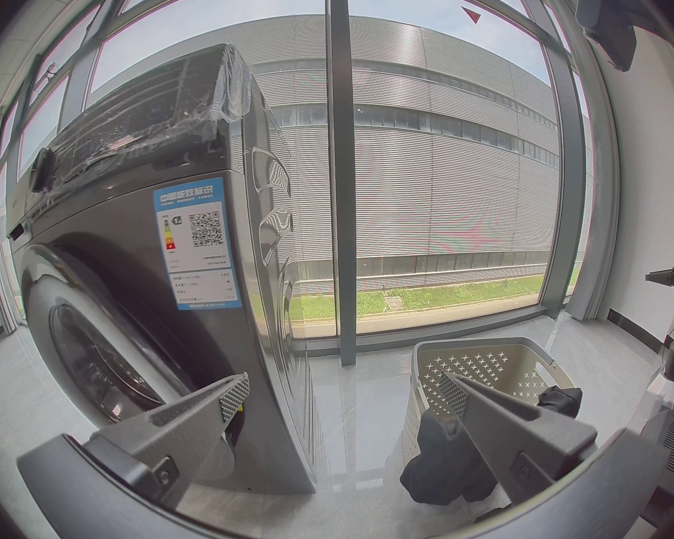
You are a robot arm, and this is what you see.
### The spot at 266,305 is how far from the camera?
About 21.9 centimetres.

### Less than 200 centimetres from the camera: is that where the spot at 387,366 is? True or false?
True.

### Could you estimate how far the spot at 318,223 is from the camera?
About 78.9 centimetres.

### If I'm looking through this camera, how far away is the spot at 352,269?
About 71.5 centimetres.

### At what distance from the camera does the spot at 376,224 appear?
About 82.9 centimetres.

